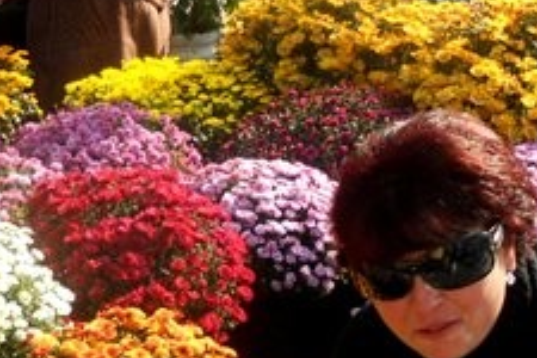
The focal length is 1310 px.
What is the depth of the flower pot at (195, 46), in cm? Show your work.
Edges: (171, 45), (217, 44)
Physical span: about 22.4 cm
Span in the image = sqrt((217 - 171)^2 + (45 - 44)^2) = 46 px
Distance from the camera = focal length * physical span / span in the image = 1310 * 22.4 / 46 = 637.9 cm
